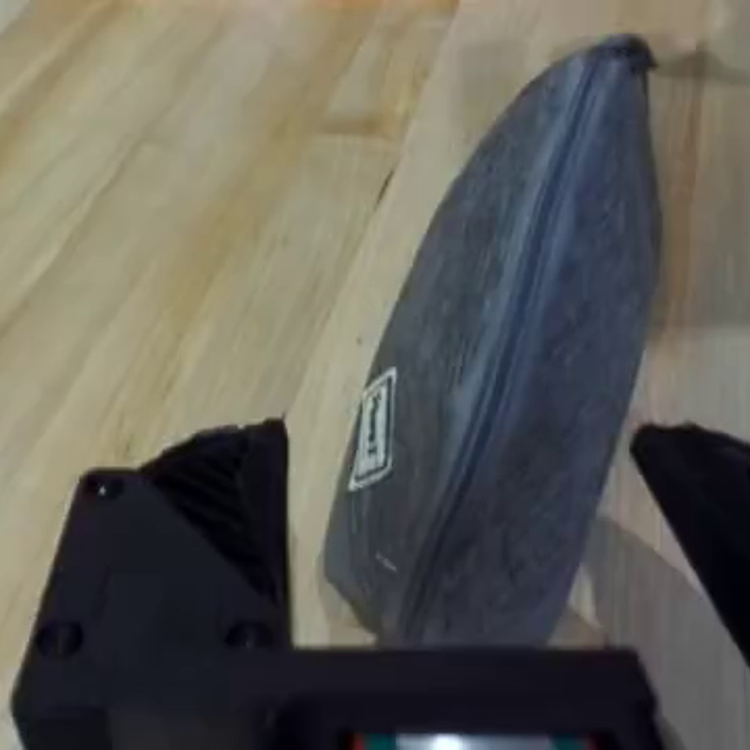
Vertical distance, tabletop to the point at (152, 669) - 16.5 cm
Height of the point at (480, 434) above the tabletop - 8.7 cm
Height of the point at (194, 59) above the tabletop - 0.0 cm
